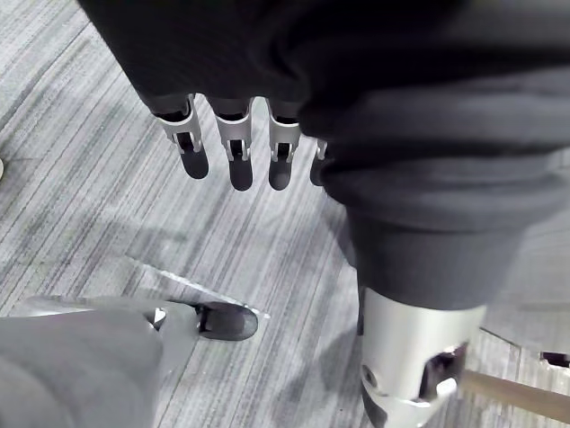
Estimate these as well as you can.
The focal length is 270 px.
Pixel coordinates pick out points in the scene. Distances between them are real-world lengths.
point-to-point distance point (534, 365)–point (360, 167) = 0.914 m
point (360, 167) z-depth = 0.063 m
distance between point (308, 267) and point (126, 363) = 0.407 m
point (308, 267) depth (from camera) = 0.560 m
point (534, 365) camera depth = 0.634 m
